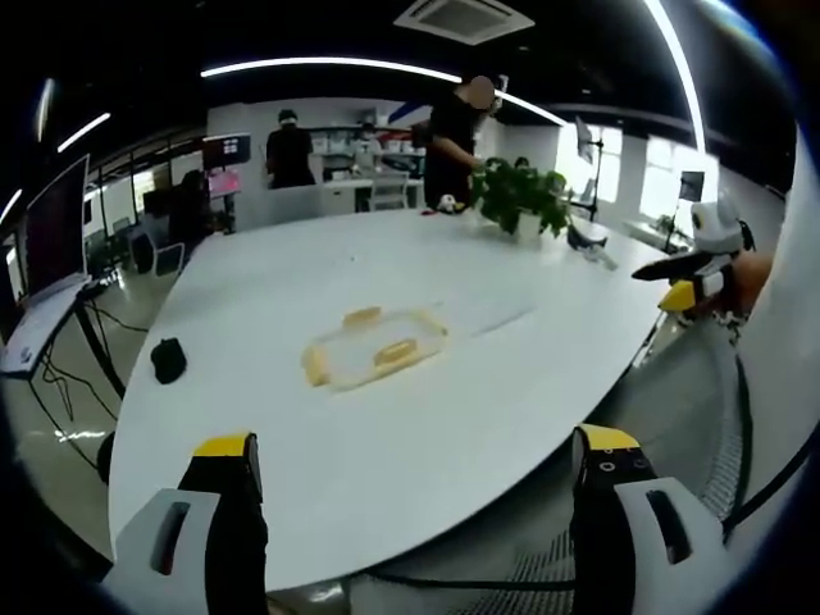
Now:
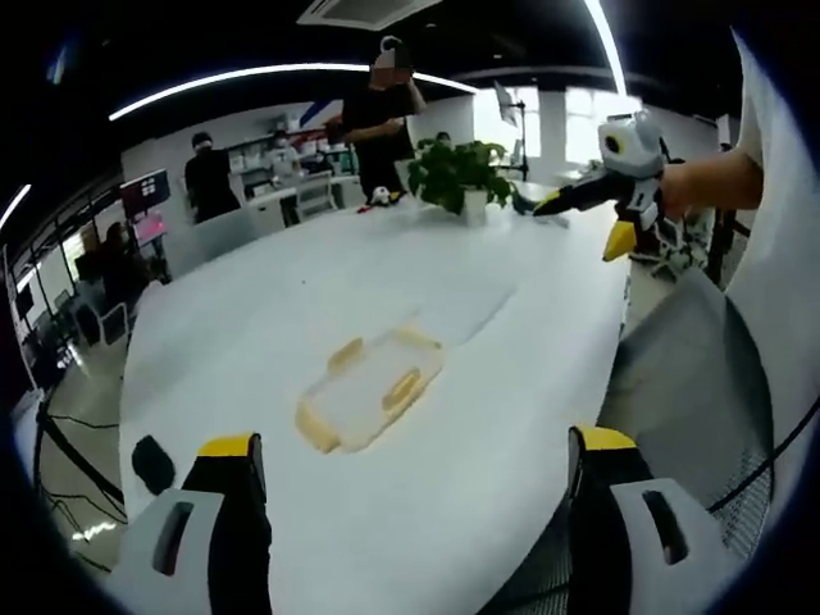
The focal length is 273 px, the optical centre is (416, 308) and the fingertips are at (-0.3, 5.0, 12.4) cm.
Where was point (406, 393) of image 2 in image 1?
[399, 357]
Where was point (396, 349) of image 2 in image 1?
[408, 325]
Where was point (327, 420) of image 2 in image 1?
[326, 363]
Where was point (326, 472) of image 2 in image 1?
[312, 403]
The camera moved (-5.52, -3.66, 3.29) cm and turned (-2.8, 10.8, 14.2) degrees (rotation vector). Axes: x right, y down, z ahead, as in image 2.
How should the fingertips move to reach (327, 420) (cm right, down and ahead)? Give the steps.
In image 1: (326, 363)
Lens distortion: too large to triangulate
Estimated depth ≈ 27.5 cm
Right of the camera ≈ -9.9 cm
Down from the camera ≈ 12.5 cm
From the fingertips = (right, down, depth) - fingertips = (-9.9, 12.5, 27.5) - (-0.3, 5.0, 12.4) = (-9.6, 7.5, 15.1) cm
Between the fingers? no
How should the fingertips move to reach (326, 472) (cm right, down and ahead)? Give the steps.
In image 1: (312, 403)
Lens distortion: too large to triangulate
Estimated depth ≈ 22.1 cm
Right of the camera ≈ -8.9 cm
Down from the camera ≈ 16.0 cm
From the fingertips = (right, down, depth) - fingertips = (-8.9, 16.0, 22.1) - (-0.3, 5.0, 12.4) = (-8.6, 11.0, 9.7) cm
Between the fingers? no
